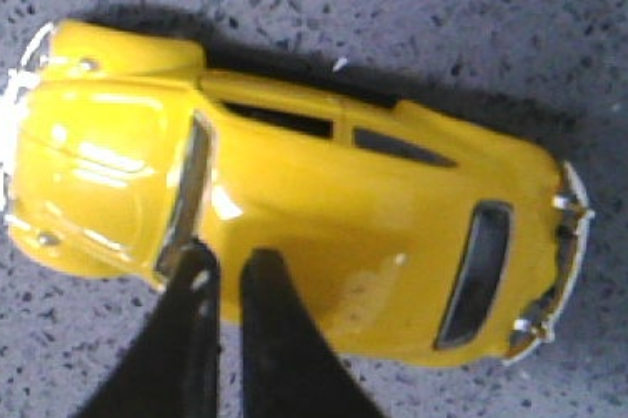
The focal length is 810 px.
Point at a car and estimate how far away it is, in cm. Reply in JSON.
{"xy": [428, 230], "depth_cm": 13.7}
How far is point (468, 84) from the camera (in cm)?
16.9
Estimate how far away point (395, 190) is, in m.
0.136
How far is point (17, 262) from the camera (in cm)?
18.1
